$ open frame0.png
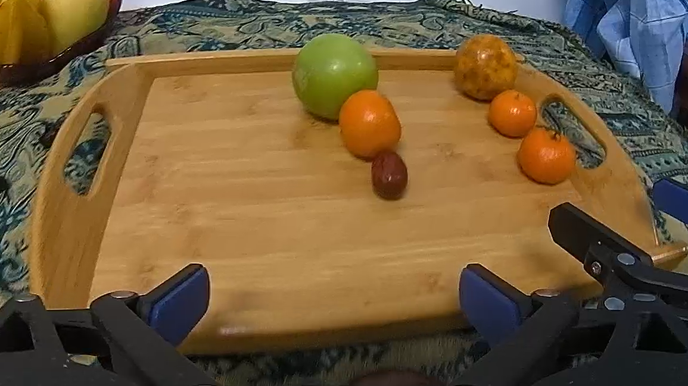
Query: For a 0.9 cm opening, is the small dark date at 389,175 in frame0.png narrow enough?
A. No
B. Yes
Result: A.
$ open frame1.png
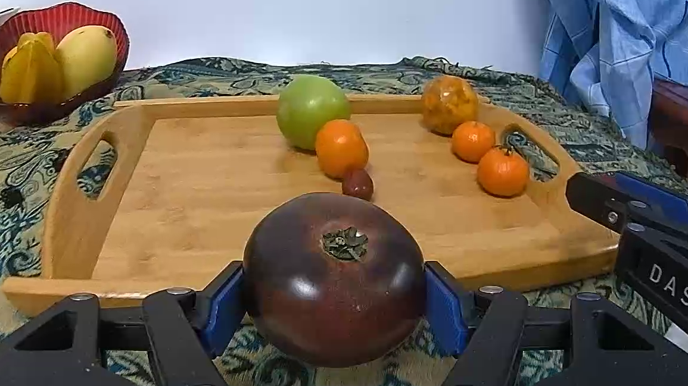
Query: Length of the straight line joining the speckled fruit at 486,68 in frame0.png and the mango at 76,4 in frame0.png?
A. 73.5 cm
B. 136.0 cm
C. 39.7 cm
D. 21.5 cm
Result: C.
